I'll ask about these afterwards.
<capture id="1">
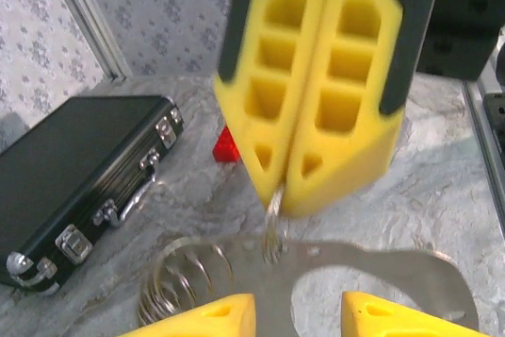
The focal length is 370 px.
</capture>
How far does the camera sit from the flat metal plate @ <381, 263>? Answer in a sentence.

The depth is 35.7cm.

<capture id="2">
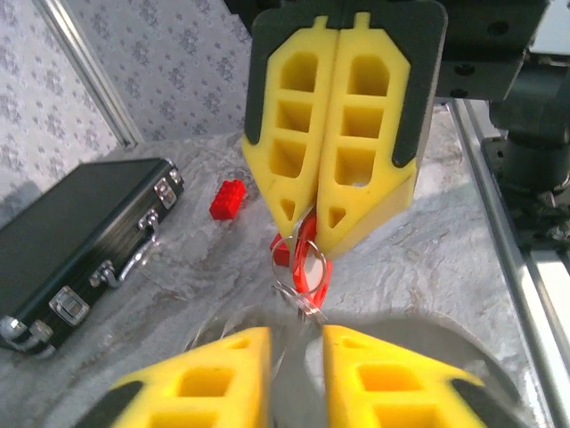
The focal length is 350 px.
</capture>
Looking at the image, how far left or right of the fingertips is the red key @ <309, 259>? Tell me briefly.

0.5cm to the right, more or less.

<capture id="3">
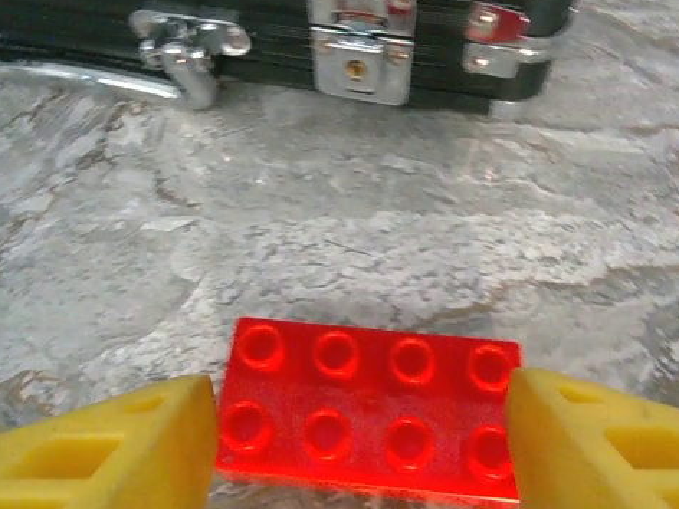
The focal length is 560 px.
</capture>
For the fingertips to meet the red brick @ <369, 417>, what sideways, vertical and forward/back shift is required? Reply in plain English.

To get to the red brick @ <369, 417>: 0.2cm to the right, 1.7cm down and 1.2cm forward.

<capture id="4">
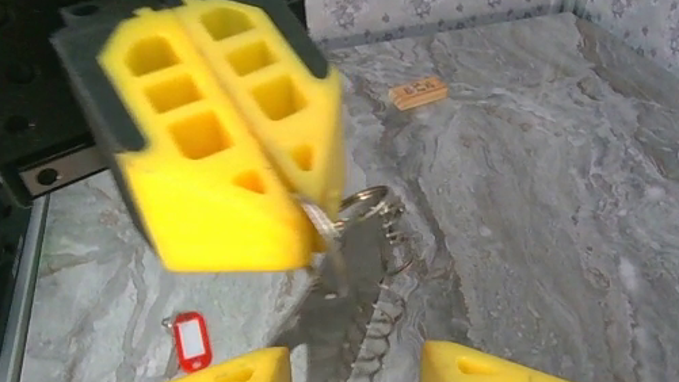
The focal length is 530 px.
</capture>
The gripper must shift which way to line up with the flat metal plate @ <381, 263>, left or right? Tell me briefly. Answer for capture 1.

Should be right.

